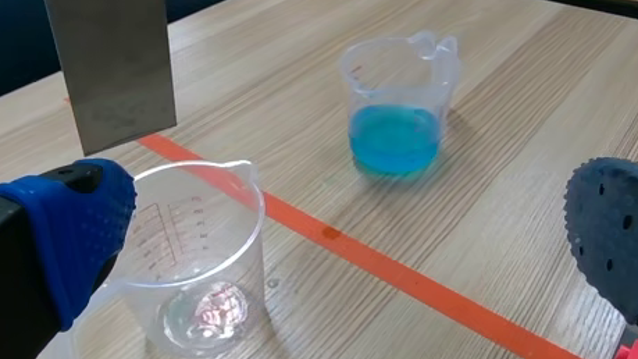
Grasp planning: width of the blue liquid?
a) 4 cm b) 7 cm c) 2 cm d) 14 cm
Answer: b
